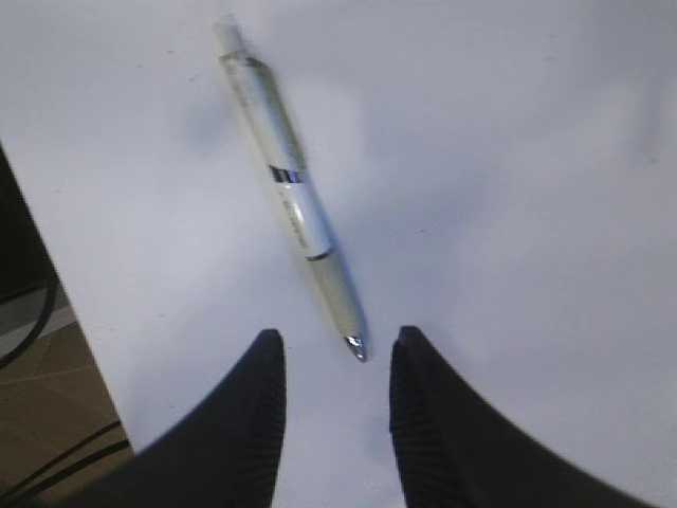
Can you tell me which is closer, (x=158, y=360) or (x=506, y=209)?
(x=506, y=209)

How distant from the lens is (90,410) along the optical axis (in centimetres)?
134.4

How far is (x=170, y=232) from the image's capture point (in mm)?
222

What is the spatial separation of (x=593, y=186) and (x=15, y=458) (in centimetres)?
166.2

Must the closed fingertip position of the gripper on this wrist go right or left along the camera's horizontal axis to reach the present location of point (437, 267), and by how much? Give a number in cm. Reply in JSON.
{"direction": "right", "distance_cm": 4.3}

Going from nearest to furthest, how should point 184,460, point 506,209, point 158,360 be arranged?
1. point 184,460
2. point 506,209
3. point 158,360

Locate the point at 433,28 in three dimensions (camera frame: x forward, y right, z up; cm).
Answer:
(20.0, 3.5, 7.9)

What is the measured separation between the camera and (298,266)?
0.226 m

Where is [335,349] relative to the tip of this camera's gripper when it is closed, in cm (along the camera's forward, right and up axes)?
(11.8, -0.1, -2.8)

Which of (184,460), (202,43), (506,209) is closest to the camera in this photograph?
(184,460)

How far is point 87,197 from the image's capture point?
21.7cm

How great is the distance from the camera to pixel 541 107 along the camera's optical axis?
208 millimetres

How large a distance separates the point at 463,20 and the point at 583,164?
0.076 metres

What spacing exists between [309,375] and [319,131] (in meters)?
0.113

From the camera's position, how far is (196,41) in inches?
7.87

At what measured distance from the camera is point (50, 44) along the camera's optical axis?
200 millimetres

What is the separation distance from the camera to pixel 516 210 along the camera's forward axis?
0.723ft

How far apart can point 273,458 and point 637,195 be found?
0.622ft

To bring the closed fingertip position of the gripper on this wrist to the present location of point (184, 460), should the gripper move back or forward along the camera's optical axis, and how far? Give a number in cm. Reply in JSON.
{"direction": "back", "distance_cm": 5.2}

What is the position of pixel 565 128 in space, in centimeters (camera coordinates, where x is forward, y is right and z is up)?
(21.1, 9.1, 4.3)

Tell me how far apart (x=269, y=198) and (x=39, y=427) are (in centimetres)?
147.0

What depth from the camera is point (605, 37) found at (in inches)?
7.94

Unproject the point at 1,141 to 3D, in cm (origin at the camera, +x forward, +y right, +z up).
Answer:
(21.0, -13.6, 3.7)

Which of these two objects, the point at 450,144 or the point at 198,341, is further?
the point at 198,341

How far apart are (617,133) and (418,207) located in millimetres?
85

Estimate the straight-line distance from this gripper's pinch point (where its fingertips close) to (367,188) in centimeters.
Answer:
10.6
